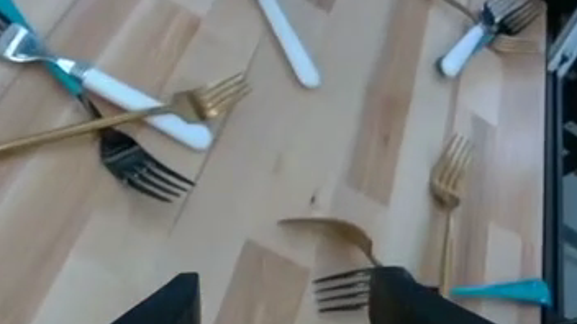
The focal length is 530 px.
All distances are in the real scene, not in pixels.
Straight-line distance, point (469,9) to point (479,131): 15 centimeters.
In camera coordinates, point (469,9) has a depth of 56 centimeters.
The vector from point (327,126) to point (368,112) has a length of 4 centimeters.
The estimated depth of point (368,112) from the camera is 42 centimeters.
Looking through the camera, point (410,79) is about 46 centimeters away.
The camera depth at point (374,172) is 39 centimeters.
